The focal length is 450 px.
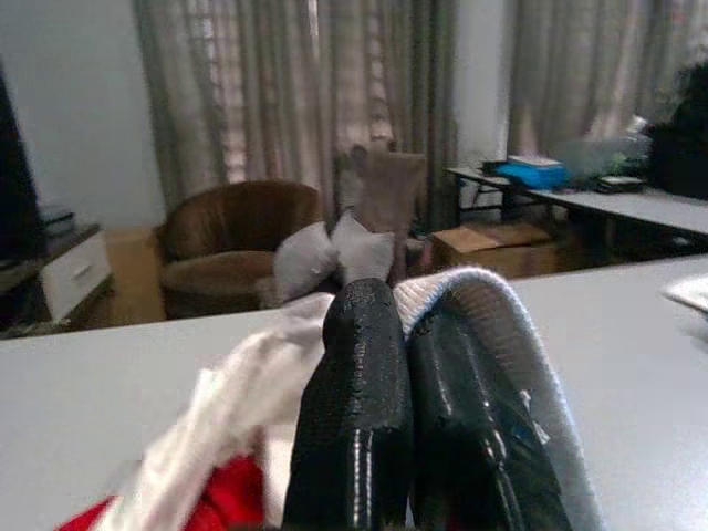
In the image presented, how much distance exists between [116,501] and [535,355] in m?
0.322

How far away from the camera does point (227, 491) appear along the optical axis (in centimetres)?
30.6

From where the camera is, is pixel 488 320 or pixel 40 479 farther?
pixel 40 479

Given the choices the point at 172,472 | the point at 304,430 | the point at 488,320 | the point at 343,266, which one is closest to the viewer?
the point at 304,430

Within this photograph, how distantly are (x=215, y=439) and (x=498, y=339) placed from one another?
11.27 inches

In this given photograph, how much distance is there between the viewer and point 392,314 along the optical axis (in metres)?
0.078

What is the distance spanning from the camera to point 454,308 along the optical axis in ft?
0.277

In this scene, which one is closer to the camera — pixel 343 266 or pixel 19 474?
pixel 19 474

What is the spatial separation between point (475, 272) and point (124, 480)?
41.1cm

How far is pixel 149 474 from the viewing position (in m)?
0.312

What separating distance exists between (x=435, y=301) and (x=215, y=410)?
295 millimetres

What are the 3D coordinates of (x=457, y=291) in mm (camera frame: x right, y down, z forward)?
(20, 5, 89)

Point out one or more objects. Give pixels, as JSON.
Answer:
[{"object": "brown armchair", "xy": [227, 249]}]

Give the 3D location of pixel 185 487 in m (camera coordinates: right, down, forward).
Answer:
(-0.116, 0.150, 0.304)

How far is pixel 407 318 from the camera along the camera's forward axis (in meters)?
0.081

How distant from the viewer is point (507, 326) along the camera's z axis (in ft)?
0.293

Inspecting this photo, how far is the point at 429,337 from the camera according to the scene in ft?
0.245

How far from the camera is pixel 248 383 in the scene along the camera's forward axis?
33.5 centimetres
